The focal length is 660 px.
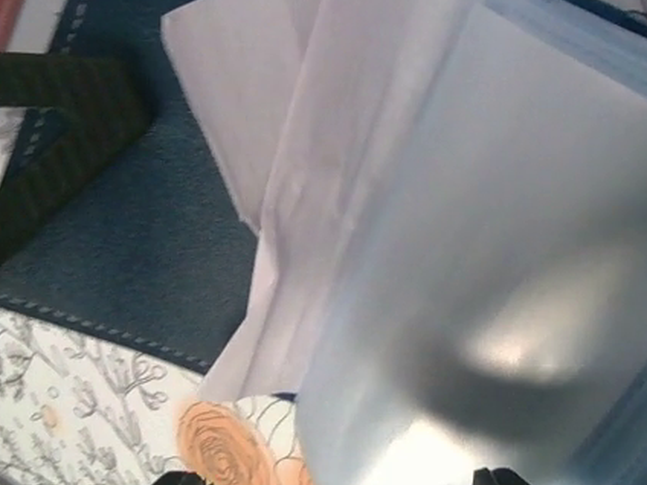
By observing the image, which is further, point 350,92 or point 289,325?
point 289,325

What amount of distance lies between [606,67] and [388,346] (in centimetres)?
5.8

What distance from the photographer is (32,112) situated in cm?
13.2

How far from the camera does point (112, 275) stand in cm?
14.1

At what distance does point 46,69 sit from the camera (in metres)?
0.124

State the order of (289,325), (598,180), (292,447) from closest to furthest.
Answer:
(598,180) → (289,325) → (292,447)

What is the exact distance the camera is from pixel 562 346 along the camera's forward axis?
0.098 metres

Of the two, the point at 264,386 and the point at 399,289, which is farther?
the point at 264,386

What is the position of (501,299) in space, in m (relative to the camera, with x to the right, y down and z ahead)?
(0.028, 0.009, 0.103)

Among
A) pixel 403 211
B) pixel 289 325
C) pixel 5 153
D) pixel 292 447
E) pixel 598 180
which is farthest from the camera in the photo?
pixel 5 153

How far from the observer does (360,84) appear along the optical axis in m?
0.112

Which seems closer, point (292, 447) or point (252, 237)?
point (252, 237)

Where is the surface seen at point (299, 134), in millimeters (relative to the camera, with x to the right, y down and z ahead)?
(-4, -19, 117)

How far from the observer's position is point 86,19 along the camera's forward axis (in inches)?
5.14

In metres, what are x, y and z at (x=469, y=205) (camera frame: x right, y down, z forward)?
(0.023, -0.006, 0.104)

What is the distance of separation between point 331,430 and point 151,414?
9.4cm

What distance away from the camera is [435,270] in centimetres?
11.0

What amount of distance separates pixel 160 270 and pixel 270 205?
33mm

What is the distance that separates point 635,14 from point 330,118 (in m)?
0.050

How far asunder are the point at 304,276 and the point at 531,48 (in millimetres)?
59

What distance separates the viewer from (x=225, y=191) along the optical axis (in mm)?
134

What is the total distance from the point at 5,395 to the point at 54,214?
17.2 centimetres

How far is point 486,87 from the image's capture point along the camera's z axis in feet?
0.330
